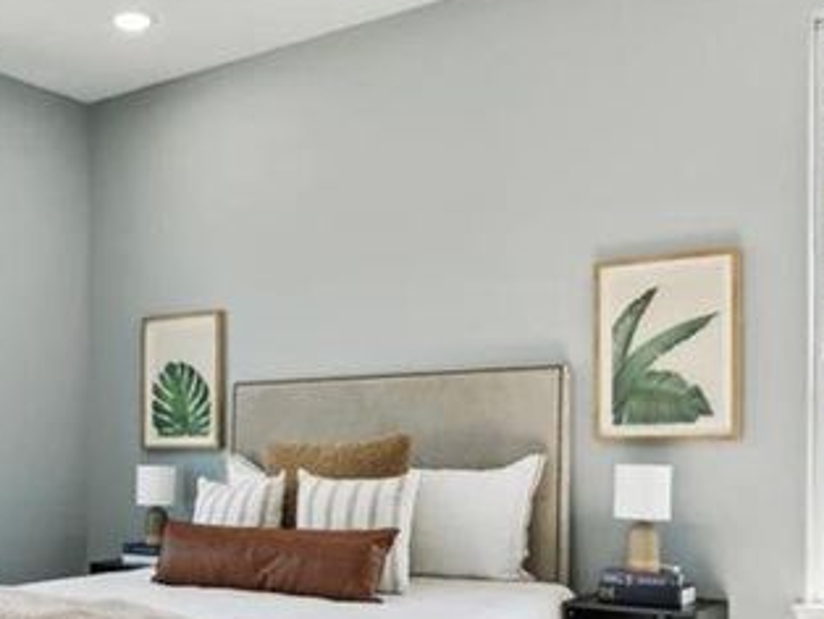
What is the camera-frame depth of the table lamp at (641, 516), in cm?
430.9
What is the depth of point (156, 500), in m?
5.805
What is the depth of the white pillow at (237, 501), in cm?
491.8
